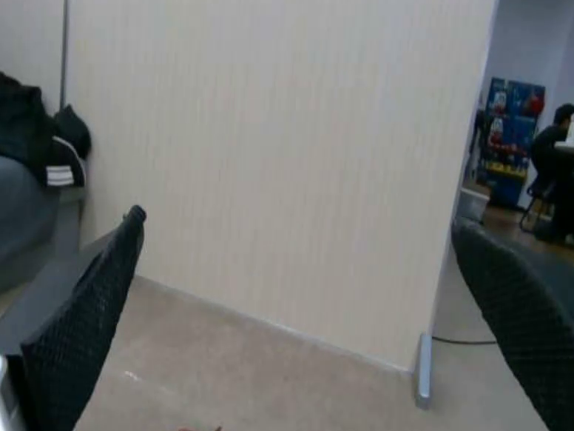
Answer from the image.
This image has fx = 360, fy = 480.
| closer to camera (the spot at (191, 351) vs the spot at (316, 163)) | The spot at (191, 351) |
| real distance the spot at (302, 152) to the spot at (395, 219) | 313 millimetres |
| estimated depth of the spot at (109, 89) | 1208 millimetres |
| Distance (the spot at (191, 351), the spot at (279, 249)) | 361 millimetres |
